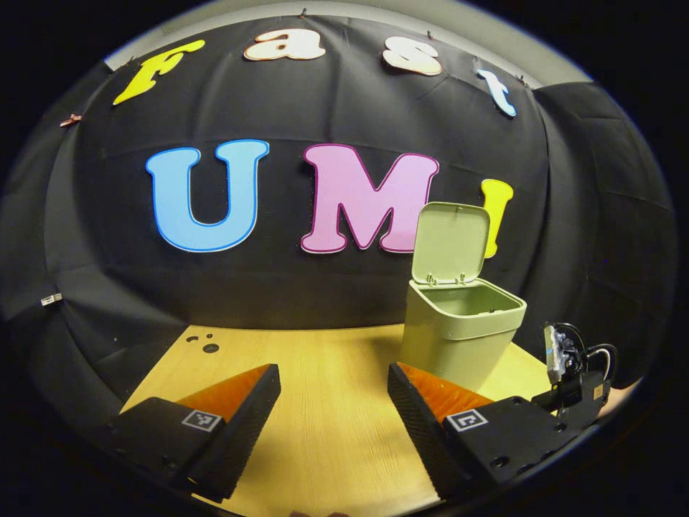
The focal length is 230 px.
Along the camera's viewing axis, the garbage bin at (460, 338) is 12.4 inches out.
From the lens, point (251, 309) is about 24.4 inches away.
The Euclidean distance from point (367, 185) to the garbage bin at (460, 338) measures 16.7 inches.
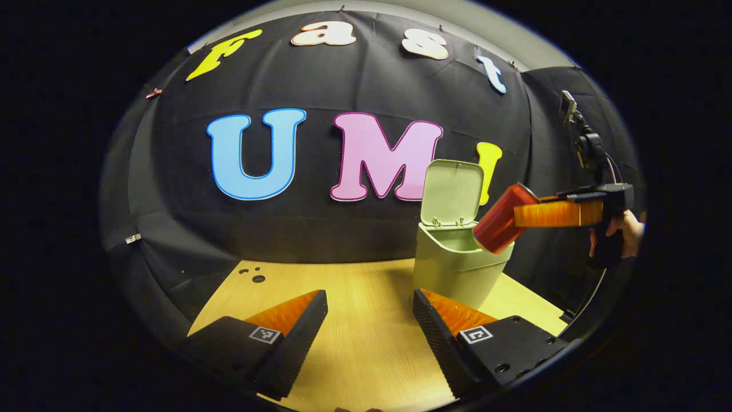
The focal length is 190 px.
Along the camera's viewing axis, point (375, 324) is 16.0 inches out.
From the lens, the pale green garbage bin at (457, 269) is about 12.1 inches away.
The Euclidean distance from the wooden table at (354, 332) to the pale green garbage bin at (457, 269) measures 12.4 inches.
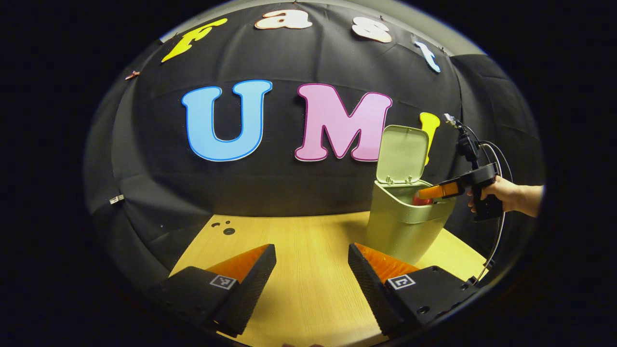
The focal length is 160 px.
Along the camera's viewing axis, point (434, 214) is 10.4 inches out.
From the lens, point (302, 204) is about 25.1 inches away.
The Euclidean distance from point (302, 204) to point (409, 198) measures 16.7 inches.
